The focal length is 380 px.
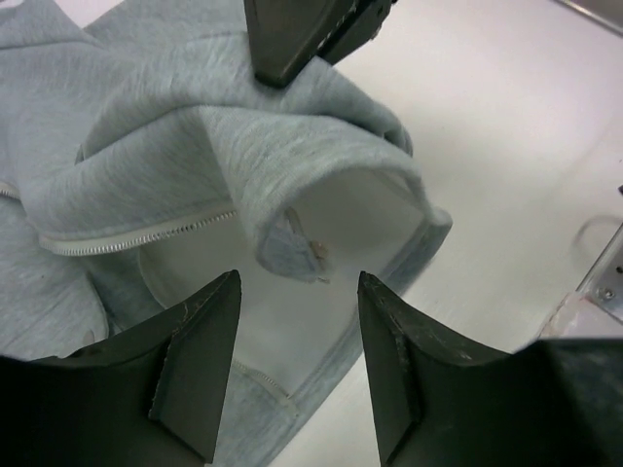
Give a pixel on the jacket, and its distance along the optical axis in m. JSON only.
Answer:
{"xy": [146, 136], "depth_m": 0.151}

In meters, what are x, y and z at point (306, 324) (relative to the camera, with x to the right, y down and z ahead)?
(-0.007, 0.074, 0.312)

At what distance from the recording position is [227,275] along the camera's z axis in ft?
0.46

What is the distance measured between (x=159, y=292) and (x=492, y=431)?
31.2cm

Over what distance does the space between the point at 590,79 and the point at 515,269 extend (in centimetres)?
25.8

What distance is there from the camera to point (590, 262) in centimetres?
34.0

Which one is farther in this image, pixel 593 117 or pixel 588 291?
pixel 593 117

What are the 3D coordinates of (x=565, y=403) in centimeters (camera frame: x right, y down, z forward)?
(2.3, 1.5, 3.4)

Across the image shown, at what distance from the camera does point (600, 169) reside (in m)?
0.38

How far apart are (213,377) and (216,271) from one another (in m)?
0.22

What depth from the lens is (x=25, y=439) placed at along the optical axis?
0.05 metres

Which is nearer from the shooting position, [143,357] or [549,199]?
[143,357]

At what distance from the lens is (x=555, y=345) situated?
0.116ft

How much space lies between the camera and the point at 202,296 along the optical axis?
0.384 ft

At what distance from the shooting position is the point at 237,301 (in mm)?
152

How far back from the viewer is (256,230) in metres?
0.13

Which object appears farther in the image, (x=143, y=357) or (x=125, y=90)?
(x=125, y=90)

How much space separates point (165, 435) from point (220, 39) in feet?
0.41
